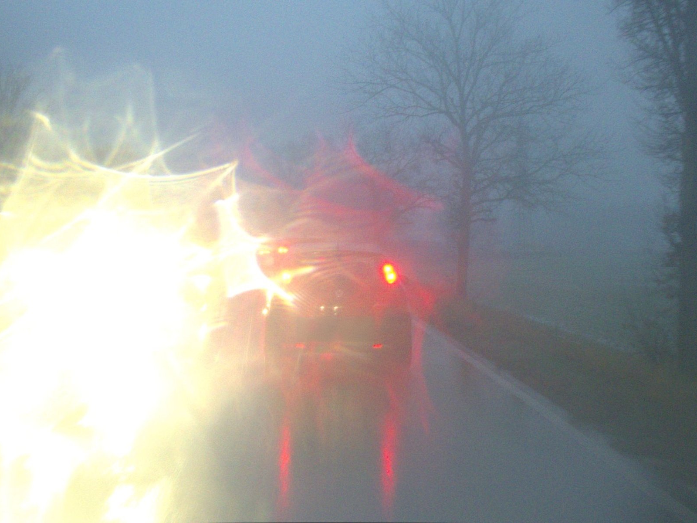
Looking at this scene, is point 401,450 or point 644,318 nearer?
point 401,450

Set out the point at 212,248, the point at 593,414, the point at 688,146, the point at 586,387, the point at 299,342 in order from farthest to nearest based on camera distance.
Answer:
the point at 212,248, the point at 688,146, the point at 299,342, the point at 586,387, the point at 593,414

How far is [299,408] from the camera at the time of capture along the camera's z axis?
15858 mm

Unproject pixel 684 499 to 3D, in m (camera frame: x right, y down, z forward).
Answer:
(1.96, 1.38, 8.77)

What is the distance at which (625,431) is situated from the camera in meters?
12.4

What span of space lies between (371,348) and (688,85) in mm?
10481

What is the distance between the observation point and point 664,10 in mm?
23222

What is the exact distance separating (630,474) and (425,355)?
617cm

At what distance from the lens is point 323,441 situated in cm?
1583

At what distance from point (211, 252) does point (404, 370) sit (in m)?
44.6

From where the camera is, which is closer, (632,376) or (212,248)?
(632,376)

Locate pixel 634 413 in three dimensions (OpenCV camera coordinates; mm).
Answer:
(2382, 1261, 12472)

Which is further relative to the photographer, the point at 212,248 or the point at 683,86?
the point at 212,248

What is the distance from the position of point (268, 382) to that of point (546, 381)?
10.0 feet

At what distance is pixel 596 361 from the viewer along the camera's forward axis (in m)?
17.0

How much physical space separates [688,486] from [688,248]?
15.9 metres

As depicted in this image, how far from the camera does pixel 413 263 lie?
16019 millimetres

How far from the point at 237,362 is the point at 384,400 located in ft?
5.29

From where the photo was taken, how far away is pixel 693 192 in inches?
970

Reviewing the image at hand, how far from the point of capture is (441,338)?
15.9 meters

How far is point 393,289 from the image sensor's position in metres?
16.0

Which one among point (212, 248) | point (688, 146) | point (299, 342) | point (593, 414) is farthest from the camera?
point (212, 248)

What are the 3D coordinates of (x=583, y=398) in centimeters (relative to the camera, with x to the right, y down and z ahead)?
(228, 131, 1447)
